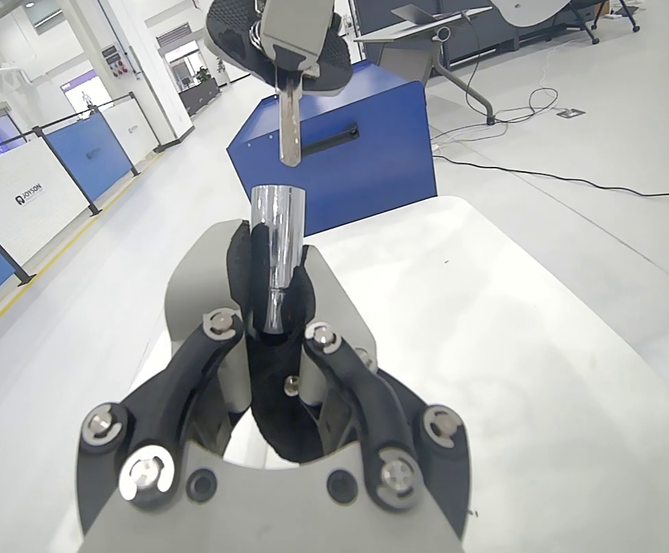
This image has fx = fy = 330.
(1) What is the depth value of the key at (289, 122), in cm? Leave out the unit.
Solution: 11.8
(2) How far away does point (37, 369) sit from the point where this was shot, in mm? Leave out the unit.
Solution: 1542
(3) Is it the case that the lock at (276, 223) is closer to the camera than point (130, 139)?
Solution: Yep.
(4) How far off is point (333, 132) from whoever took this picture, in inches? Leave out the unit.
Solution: 25.6
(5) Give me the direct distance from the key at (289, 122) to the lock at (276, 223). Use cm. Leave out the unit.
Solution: 4.0
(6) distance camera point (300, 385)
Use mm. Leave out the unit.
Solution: 94
